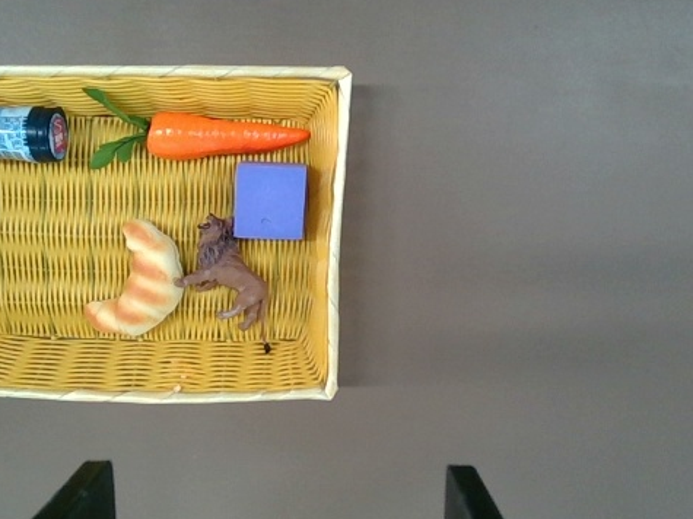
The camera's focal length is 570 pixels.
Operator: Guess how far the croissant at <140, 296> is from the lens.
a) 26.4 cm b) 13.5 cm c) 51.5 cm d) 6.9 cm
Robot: c)
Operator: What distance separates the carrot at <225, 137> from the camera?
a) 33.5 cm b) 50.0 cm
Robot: b)
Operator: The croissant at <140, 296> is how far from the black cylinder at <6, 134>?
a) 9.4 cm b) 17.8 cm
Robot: b)
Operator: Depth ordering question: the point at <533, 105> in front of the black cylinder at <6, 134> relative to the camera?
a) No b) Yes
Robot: a)
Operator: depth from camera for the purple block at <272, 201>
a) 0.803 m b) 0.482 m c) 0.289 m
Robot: b)
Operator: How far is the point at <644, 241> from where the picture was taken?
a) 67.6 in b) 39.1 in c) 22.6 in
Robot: c)
